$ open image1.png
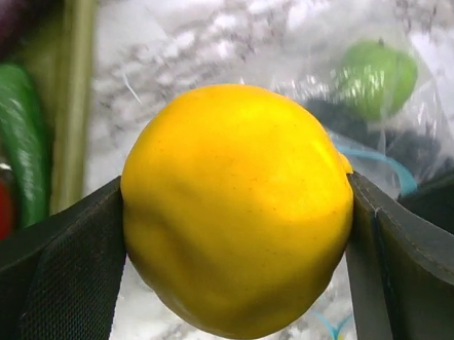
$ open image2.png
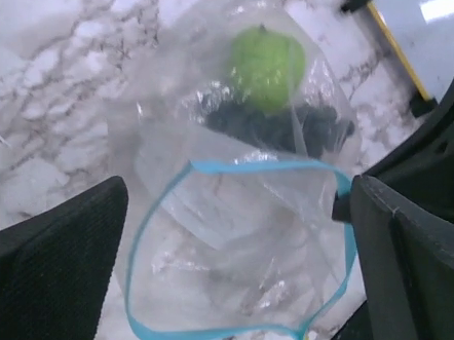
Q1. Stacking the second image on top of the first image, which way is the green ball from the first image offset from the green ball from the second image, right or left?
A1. right

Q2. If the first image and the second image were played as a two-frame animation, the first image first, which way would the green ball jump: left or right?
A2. left

